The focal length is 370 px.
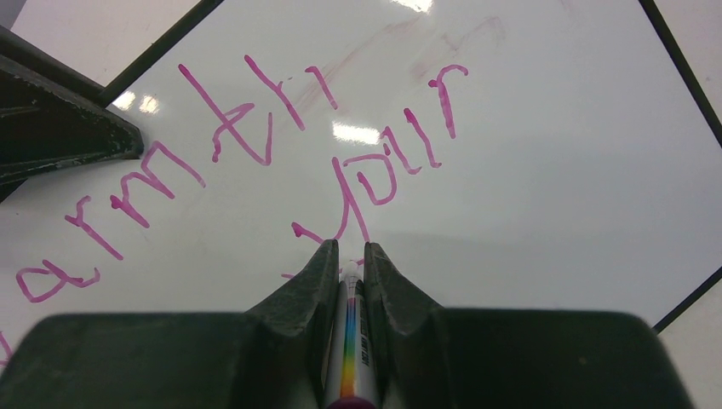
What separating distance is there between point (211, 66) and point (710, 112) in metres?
0.261

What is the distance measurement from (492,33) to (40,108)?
19.4 centimetres

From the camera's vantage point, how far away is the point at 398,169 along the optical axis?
18.1 centimetres

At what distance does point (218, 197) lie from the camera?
0.171 metres

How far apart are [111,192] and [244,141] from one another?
0.063 m

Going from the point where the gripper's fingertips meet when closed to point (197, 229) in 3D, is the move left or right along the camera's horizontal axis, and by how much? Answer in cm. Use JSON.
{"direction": "left", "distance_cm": 7.2}

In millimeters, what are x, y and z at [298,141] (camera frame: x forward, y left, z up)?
(172, 28, 29)

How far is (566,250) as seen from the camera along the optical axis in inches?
7.96

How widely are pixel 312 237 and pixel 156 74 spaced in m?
0.100

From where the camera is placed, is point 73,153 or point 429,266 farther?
point 429,266

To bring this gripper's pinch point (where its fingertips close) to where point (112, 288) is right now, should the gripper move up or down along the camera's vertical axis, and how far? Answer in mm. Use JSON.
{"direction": "down", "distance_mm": 21}

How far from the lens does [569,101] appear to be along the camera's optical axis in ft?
0.614

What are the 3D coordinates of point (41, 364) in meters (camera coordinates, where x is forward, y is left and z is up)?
(0.030, 0.026, -0.013)

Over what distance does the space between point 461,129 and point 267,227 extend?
0.106 m

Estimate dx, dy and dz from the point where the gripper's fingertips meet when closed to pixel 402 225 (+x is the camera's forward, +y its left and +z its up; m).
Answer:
(0.037, -0.025, 0.007)

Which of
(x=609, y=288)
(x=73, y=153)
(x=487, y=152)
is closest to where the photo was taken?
(x=73, y=153)

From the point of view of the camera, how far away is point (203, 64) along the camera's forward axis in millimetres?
161

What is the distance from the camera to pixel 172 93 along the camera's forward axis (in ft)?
0.528

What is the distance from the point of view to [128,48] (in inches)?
6.20

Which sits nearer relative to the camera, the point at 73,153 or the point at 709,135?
the point at 73,153

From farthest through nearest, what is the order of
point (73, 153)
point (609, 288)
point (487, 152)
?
1. point (609, 288)
2. point (487, 152)
3. point (73, 153)

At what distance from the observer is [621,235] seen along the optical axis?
0.676 ft

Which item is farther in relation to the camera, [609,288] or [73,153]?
[609,288]

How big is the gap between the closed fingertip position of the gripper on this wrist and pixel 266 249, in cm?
5.0

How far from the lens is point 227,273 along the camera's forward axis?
0.583 feet

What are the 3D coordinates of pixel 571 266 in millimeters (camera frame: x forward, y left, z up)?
(204, -119, -35)

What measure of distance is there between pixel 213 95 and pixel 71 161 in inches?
2.49
